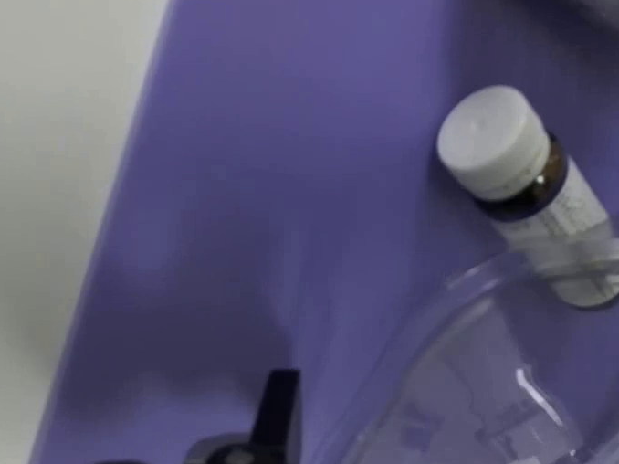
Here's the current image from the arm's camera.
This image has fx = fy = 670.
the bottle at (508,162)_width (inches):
0.9
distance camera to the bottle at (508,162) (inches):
5.8
